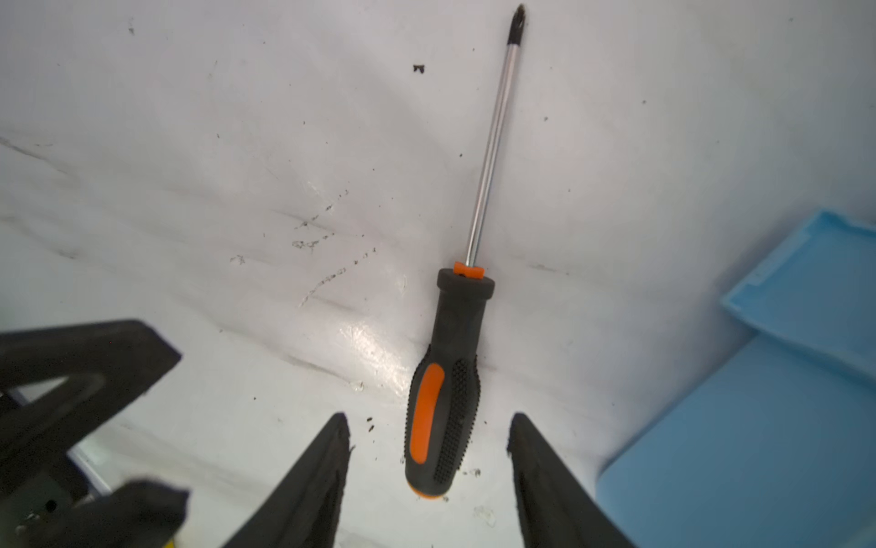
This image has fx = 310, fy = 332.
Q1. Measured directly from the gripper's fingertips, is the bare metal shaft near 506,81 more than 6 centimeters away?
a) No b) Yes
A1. b) Yes

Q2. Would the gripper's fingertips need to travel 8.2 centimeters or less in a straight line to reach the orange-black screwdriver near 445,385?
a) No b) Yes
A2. b) Yes

